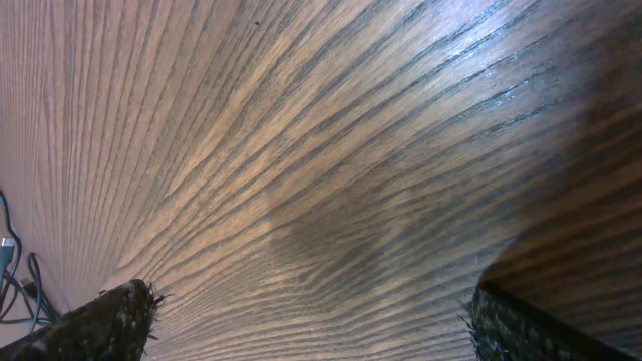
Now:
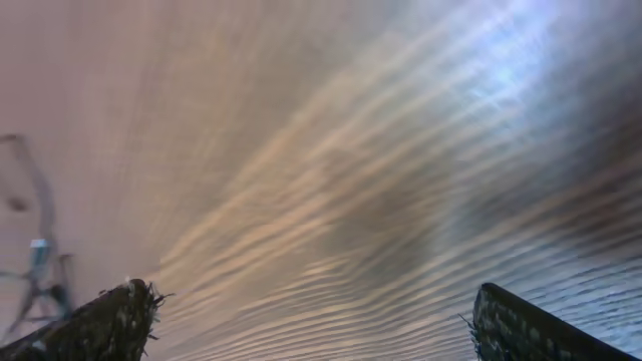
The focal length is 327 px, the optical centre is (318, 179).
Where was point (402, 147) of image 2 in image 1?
[362, 132]
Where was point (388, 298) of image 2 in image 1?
[358, 312]
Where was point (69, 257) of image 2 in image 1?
[34, 256]
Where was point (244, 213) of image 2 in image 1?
[193, 212]
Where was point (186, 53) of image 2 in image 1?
[103, 22]
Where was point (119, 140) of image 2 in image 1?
[58, 131]
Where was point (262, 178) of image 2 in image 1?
[206, 173]
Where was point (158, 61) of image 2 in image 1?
[77, 34]
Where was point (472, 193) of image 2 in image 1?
[454, 190]
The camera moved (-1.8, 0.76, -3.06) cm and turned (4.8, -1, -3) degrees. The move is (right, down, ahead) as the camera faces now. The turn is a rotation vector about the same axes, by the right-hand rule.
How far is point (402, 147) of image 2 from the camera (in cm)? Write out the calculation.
Match in image 1: (362, 132)
Lens distortion: small
Without the rotation = (362, 132) rotated by (-4.8, 1, 3) degrees = (369, 162)
Parallax in x = 369 - 402 = -33 px
Pixels from centre = 369 - 318 = 51 px
Depth = (focal length * move right - pixels from centre * move ahead) / parallax = (327 * (-1.8) - 51 * (-3.06)) / (-33) = (-588.6 - (-156.06)) / (-33) = -432.54 / (-33) = 13.1 cm
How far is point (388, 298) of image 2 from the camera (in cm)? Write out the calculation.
Match in image 1: (358, 312)
Lens distortion: small
Without the rotation = (358, 312) rotated by (-4.8, 1, 3) degrees = (357, 348)
Parallax in y = 348 - 298 = 50 px
Pixels from centre = 348 - 179 = 169 px
Depth = (focal length * move down - pixels from centre * move ahead) / parallax = (327 * 0.76 - 169 * (-3.06)) / 50 = (248.52 - (-517.14)) / 50 = 765.66 / 50 = 15.3 cm
